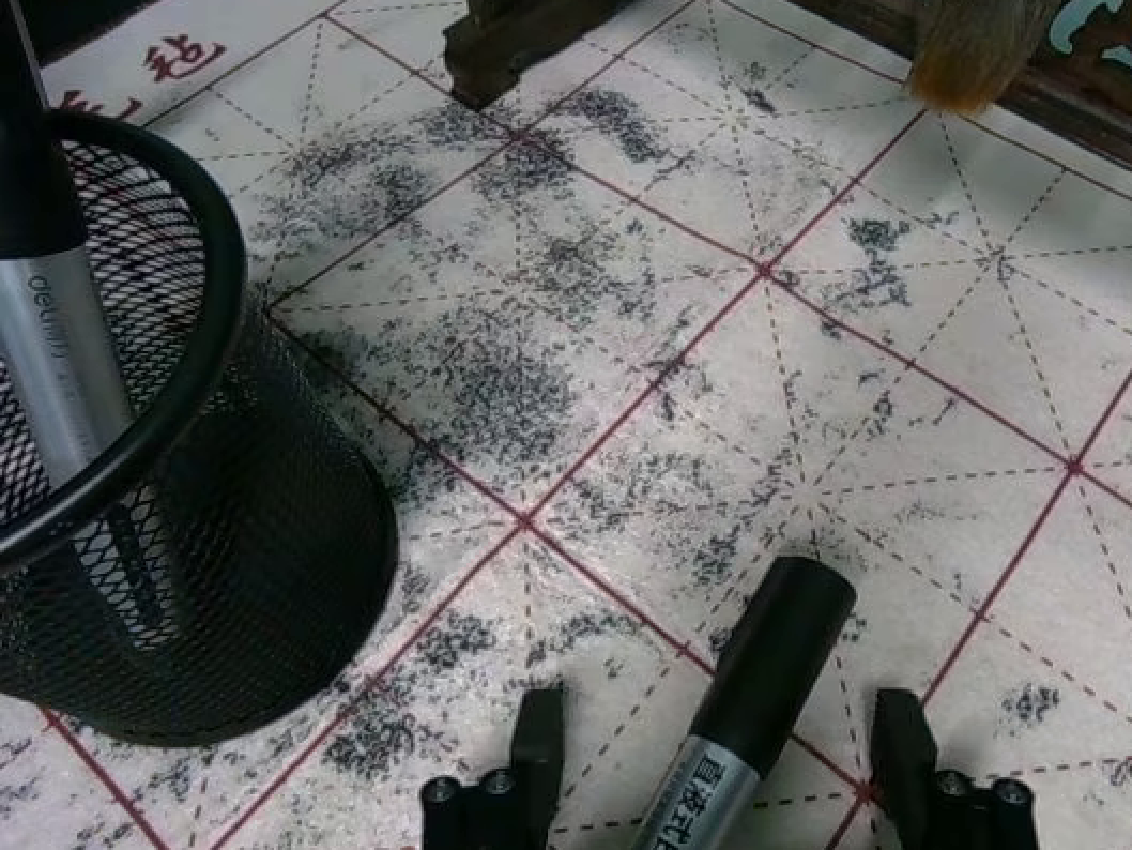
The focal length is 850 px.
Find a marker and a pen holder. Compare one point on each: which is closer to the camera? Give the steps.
Marker: pixel (782, 643), depth ~ 17.7 cm
Pen holder: pixel (236, 510), depth ~ 13.7 cm
Comparison: 13.7 < 17.7
Closer: pen holder
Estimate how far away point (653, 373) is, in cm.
22.7
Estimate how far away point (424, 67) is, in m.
0.287
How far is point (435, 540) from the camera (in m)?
0.204
